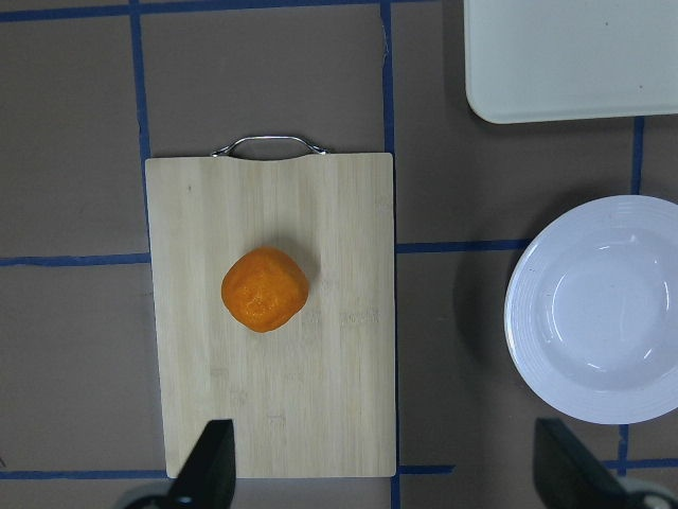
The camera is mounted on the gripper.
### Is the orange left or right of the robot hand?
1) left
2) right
1

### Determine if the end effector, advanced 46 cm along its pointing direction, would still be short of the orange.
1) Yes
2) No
2

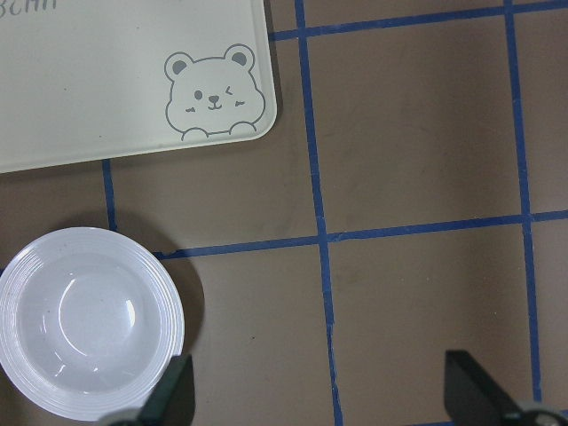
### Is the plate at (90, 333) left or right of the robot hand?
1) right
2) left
2

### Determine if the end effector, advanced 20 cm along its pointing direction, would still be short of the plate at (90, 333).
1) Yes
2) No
1

